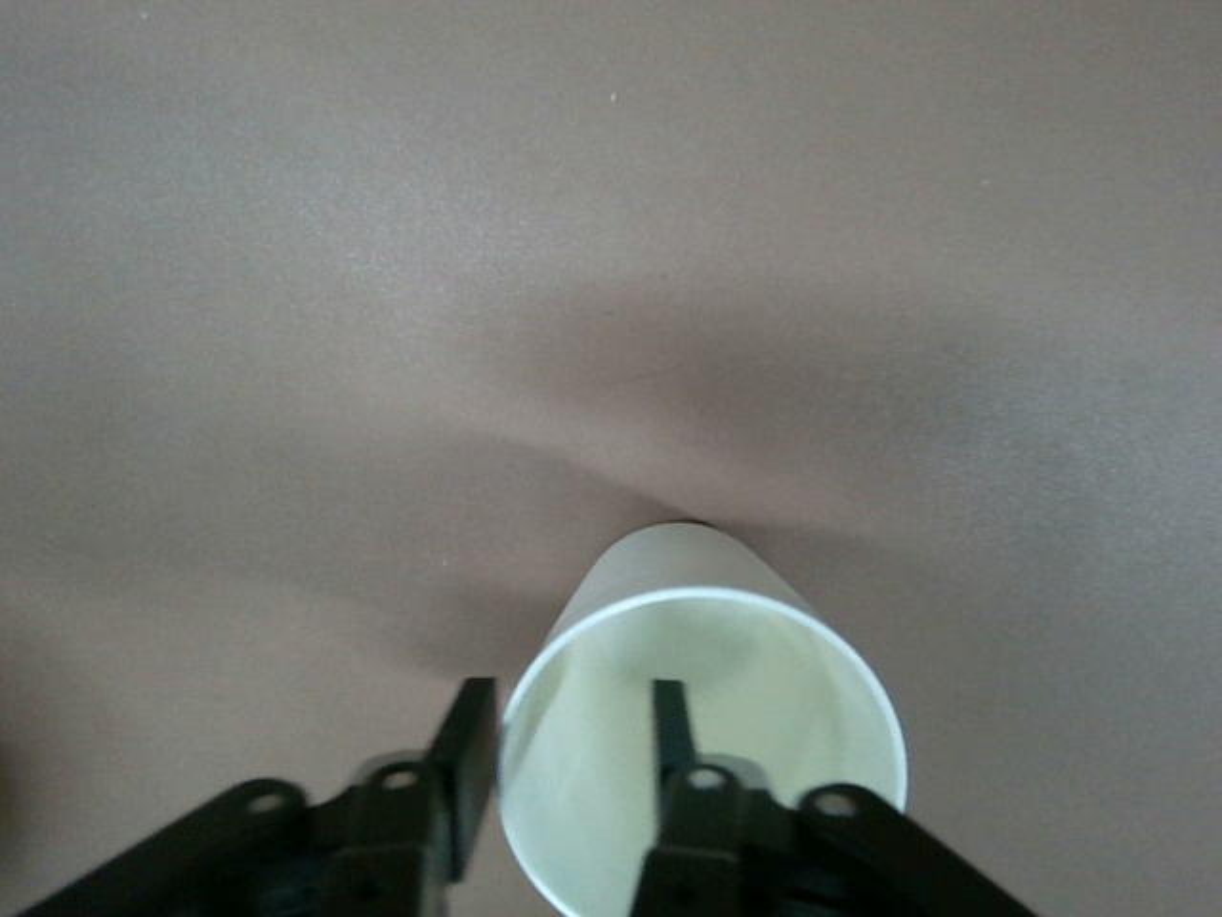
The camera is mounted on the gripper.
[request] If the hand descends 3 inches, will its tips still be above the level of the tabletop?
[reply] no
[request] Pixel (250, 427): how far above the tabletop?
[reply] 0.0 inches
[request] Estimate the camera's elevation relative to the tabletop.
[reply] 8.1 inches
